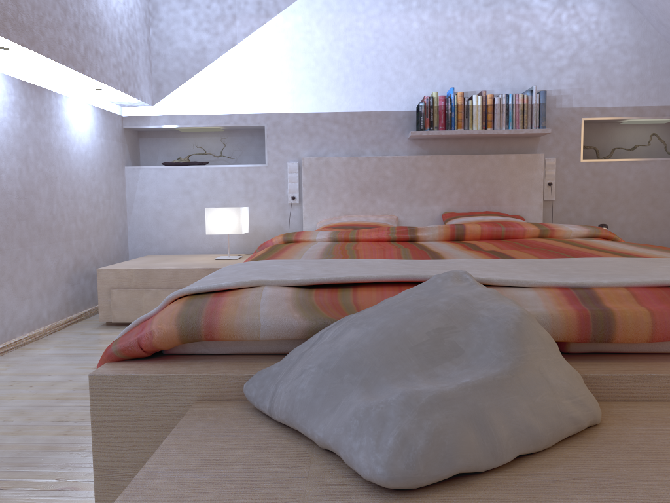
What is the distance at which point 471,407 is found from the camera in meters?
0.85

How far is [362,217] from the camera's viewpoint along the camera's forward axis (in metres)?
3.96

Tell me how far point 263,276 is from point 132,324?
33 cm

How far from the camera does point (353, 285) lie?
1.37 metres

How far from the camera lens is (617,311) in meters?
1.19

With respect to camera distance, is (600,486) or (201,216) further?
(201,216)

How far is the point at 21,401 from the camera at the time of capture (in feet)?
6.71

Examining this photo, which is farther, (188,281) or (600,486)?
(188,281)

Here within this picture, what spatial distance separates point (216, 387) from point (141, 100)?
321 cm

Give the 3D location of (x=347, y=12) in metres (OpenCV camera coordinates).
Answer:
(0.08, -1.65, 4.00)

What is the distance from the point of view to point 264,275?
54.2 inches

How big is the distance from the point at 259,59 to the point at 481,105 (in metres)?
1.56

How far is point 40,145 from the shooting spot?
305 cm

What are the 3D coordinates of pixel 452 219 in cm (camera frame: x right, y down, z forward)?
(78, -21, 386)

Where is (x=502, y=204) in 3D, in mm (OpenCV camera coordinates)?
(1148, -325, 3970)

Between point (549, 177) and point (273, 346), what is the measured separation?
328cm

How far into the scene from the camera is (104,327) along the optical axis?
3.26 meters

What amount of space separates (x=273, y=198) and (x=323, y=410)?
3301 millimetres

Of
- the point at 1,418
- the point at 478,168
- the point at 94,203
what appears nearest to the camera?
the point at 1,418

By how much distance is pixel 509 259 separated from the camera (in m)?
1.75

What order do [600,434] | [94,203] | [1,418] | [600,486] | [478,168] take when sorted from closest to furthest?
[600,486]
[600,434]
[1,418]
[94,203]
[478,168]

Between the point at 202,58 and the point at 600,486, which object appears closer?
the point at 600,486

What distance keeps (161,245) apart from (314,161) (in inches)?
50.0
